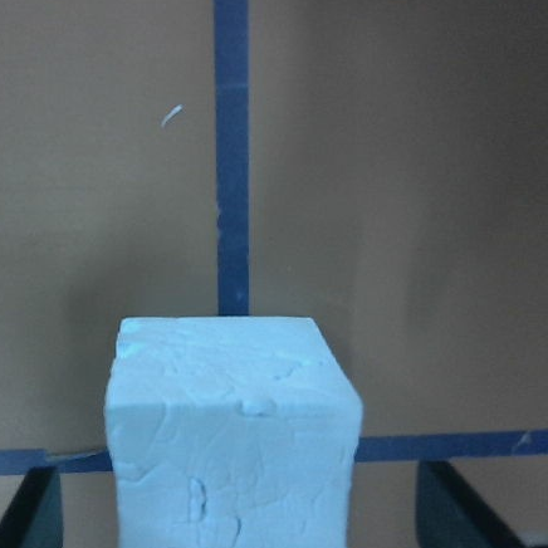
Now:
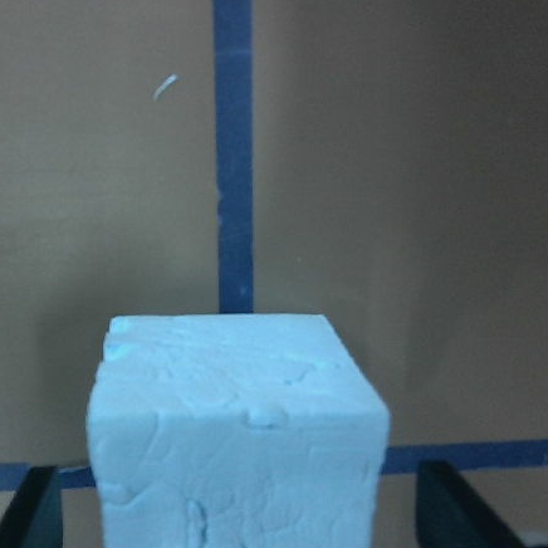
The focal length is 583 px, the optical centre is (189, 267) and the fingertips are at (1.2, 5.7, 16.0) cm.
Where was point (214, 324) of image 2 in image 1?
[213, 326]
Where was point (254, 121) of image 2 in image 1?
[250, 146]
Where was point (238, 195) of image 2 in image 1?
[235, 211]
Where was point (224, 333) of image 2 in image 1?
[222, 334]
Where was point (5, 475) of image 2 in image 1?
[25, 461]
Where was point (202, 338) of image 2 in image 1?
[203, 338]
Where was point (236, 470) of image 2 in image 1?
[232, 452]
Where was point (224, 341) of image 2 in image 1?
[222, 340]
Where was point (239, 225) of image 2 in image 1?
[236, 238]
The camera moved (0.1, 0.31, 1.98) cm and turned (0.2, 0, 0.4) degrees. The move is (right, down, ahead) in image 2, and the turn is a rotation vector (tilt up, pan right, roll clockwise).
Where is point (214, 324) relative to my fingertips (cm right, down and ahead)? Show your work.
In image 1: (213, 326)
Lens distortion: small
Corrected for the turn = (213, 326) rotated by (-0.2, 0, -0.4) degrees = (213, 328)
Parallax in y = 328 - 324 = 4 px, too small to triangulate
Depth by eye ≈ 15.2 cm
Right of the camera = (x - centre x) · depth / focal length = (214 - 189) · 15.2 / 583 = 0.7 cm
Down from the camera = (y - centre y) · depth / focal length = (324 - 267) · 15.2 / 583 = 1.5 cm
Offset = (right, down, depth) - fingertips = (0.7, 1.5, 15.2) - (1.2, 5.7, 16.0) = (-0.5, -4.2, -0.8) cm
Between the fingers? no
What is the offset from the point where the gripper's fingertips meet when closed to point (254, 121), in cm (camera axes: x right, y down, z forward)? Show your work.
In image 1: (250, 146)
Lens distortion: small
Corrected for the turn = (250, 146) rotated by (-0.2, 0, -0.4) degrees = (249, 148)
Parallax in y = 148 - 121 = 27 px
Pixels from centre = 148 - 267 = -119 px
Depth = (focal length · move down - pixels from centre · move ahead) / parallax = (583 · 0.31 - (-119) · 1.98) / 27 = (180.73 - (-235.62)) / 27 = 416.35 / 27 = 15.4 cm
Right of the camera = (x - centre x) · depth / focal length = (254 - 189) · 15.4 / 583 = 1.7 cm
Down from the camera = (y - centre y) · depth / focal length = (121 - 267) · 15.4 / 583 = -3.9 cm
Offset = (right, down, depth) - fingertips = (1.7, -3.9, 15.4) - (1.2, 5.7, 16.0) = (0.5, -9.6, -0.6) cm
Between the fingers? no
